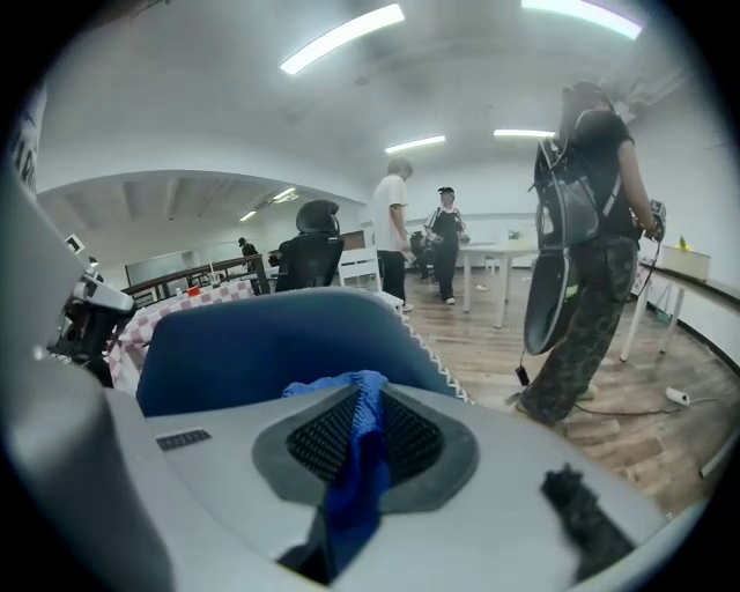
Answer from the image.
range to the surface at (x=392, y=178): 4.6 feet.
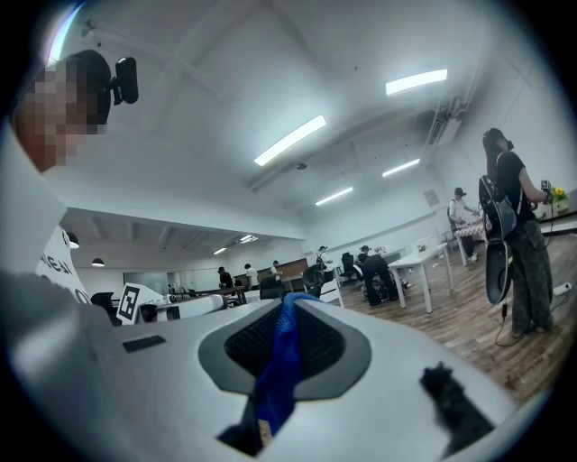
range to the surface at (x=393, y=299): 6.8 feet.
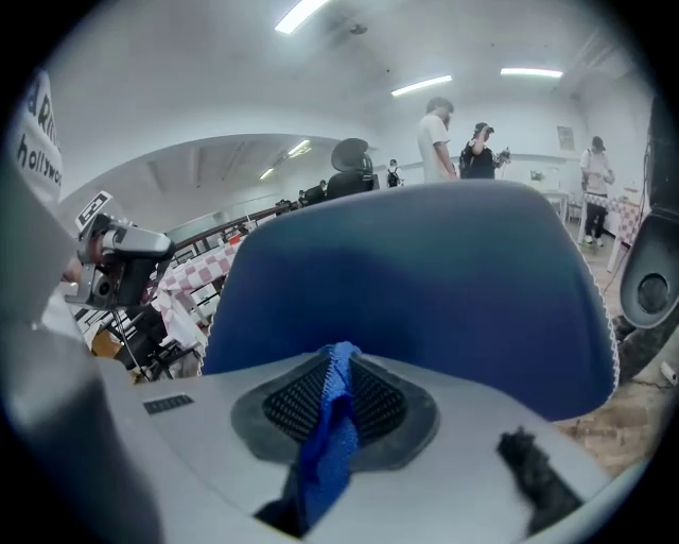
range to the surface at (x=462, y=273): 0.3 feet.
